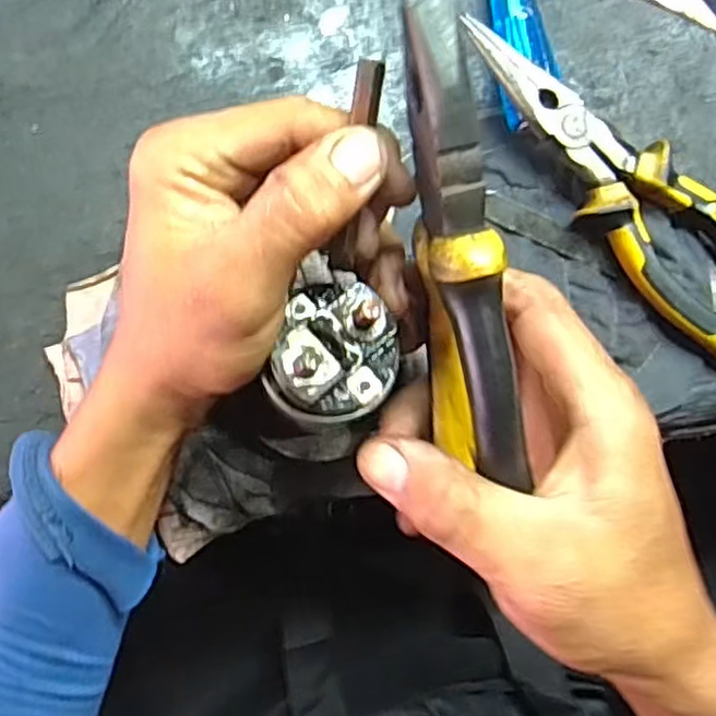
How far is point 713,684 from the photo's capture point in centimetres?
25.5

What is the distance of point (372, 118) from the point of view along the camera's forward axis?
0.21 meters

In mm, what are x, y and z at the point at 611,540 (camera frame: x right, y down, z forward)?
(73, 50, 229)

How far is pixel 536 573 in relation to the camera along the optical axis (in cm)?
22.3

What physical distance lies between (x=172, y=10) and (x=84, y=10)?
4.5 cm

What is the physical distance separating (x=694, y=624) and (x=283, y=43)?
297 mm

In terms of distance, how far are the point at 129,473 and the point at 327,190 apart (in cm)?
13.2

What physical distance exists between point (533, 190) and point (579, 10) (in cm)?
10.6

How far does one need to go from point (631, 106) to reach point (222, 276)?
25.3cm

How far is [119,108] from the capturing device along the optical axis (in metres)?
0.34

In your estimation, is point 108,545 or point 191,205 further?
point 108,545

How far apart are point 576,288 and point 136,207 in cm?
20.7

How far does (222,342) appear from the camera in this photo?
0.735 feet

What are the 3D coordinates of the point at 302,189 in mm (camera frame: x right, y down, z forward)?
(-16, -49, 198)

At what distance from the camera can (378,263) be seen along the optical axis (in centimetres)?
25.0

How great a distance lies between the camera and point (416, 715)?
463 millimetres

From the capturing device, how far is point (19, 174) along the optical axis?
0.34 metres

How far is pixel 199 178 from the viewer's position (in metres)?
0.22

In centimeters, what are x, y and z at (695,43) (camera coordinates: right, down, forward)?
(17.0, -16.3, 36.5)
